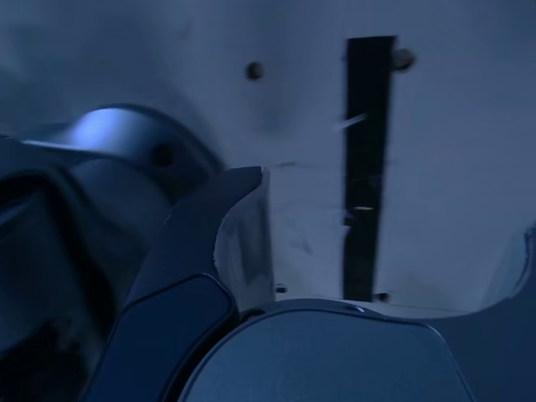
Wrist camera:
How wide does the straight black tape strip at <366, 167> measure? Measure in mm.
19 mm

